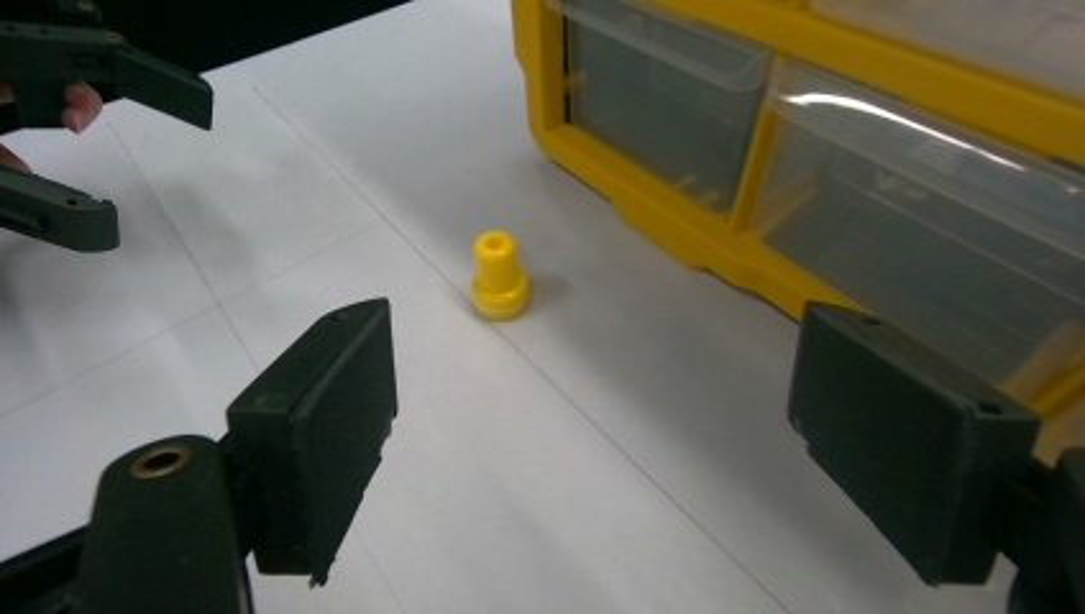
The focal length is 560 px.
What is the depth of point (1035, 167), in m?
0.14
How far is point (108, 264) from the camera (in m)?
0.29
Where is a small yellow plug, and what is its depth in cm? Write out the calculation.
Pixel: (500, 275)
Edges: (501, 231), (501, 321)
Span in pixels = 321 − 231 = 90 px
Real span ≈ 4.0 cm
Distance from the camera = focal length × real span ÷ span in pixels = 560 × 4.0 ÷ 90 = 24.9 cm
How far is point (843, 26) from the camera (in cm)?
16.5
